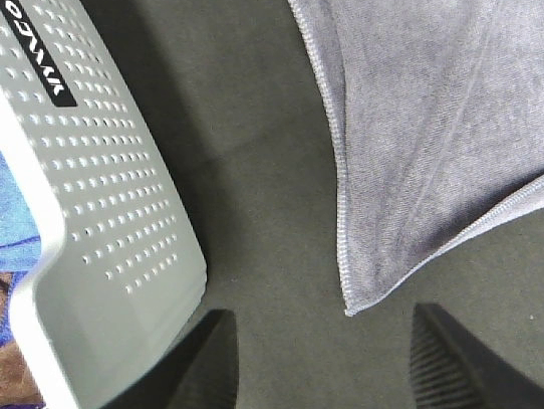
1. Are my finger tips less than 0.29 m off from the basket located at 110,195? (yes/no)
yes
